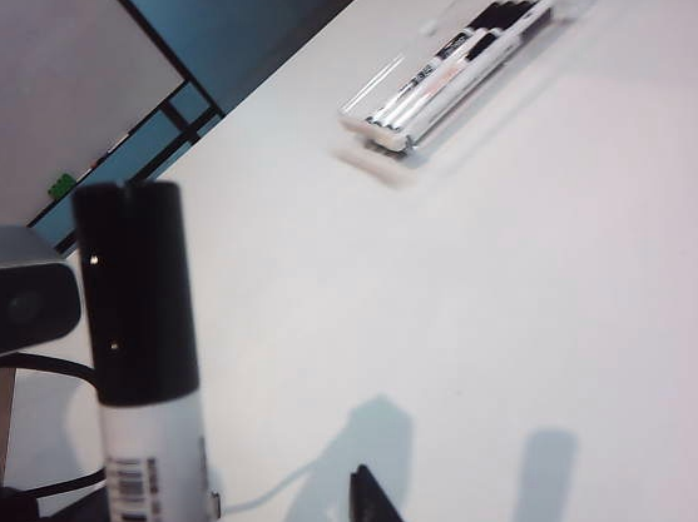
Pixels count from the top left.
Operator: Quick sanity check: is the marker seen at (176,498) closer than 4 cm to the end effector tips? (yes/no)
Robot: yes
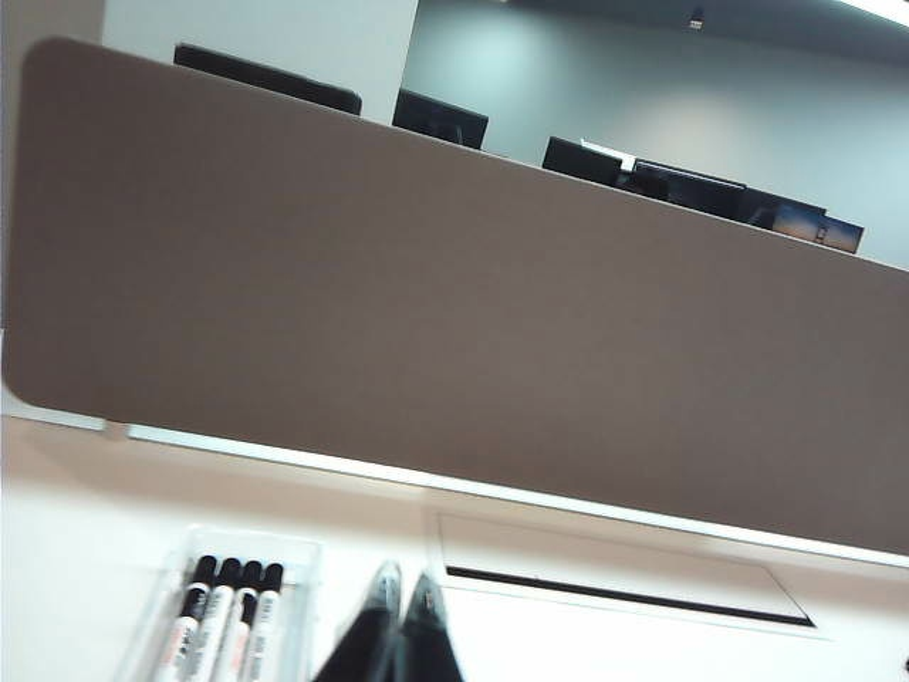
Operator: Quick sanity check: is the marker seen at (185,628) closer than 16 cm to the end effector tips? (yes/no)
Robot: no
